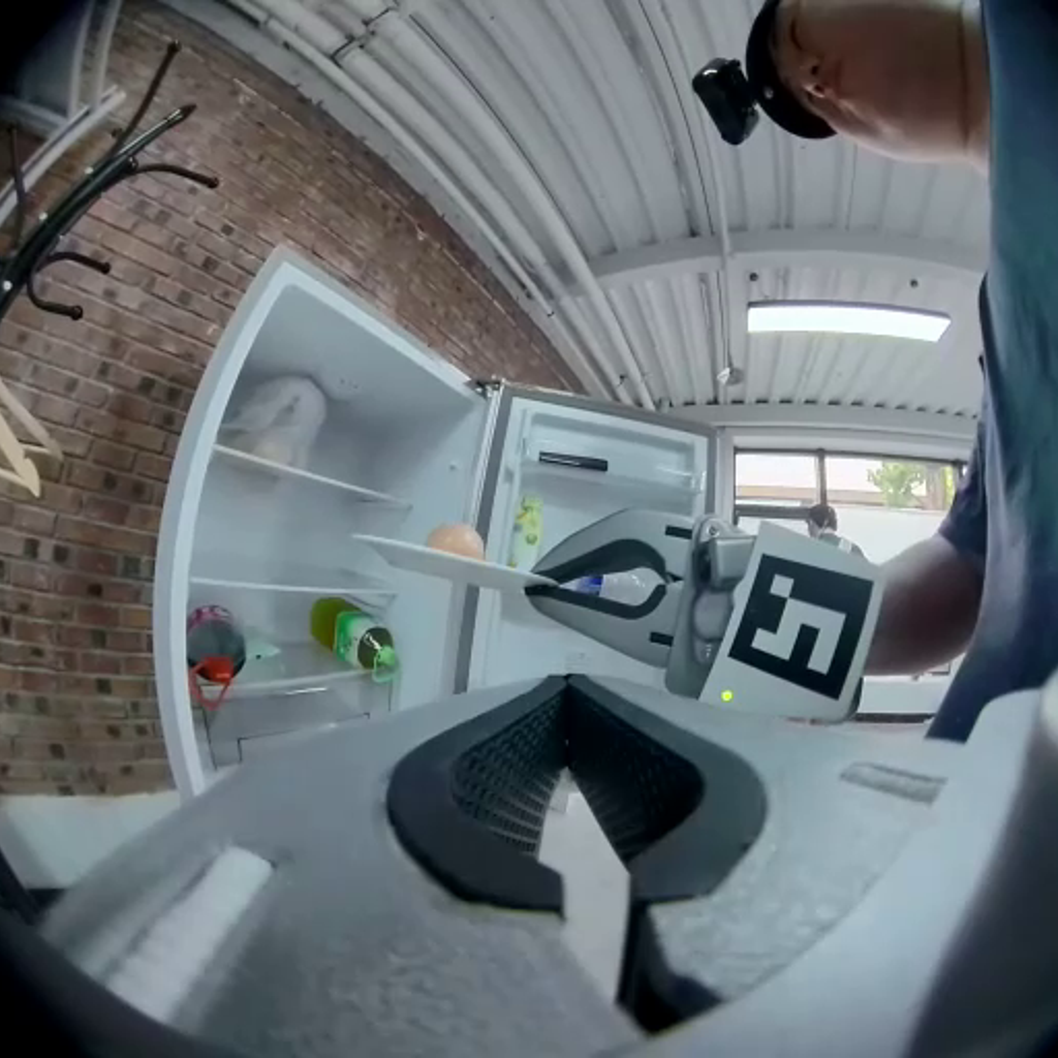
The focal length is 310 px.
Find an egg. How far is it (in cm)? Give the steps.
Location: (455, 538)
Endpoints: (432, 531), (482, 545)
Size in pixels = sqrt((482 - 432)^2 + (545 - 531)^2) = 52 px
Actual size ≈ 3.5 cm
Distance from the camera = focal length * actual size / size in pixels = 310 * 3.5 / 52 = 20.9 cm
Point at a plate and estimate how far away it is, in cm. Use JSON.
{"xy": [474, 575], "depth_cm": 19.1}
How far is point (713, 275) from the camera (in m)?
1.503
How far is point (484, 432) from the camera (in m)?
0.607
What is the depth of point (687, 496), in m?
0.609
